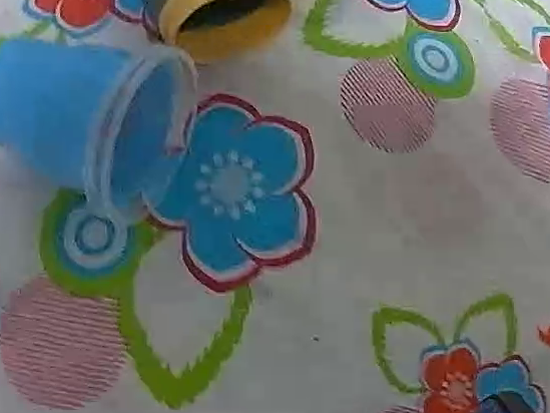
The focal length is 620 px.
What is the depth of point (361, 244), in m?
0.28
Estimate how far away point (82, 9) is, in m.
0.33
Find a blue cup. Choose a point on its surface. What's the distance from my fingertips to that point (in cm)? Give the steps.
Where the fingertips would meet: pixel (214, 370), depth ≈ 13.1 cm
Blue cup: pixel (100, 120), depth ≈ 22.3 cm
Forward = object depth − fingertip depth = 22.3 − 13.1 = 9.2 cm
Right of the fingertips ≈ -4.2 cm
Down from the fingertips ≈ -6.8 cm
Distance = √(forward² + right² + down²) = √(9.2² + (-4.2)² + (-6.8)²) = 12.2 cm
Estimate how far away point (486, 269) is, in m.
0.28
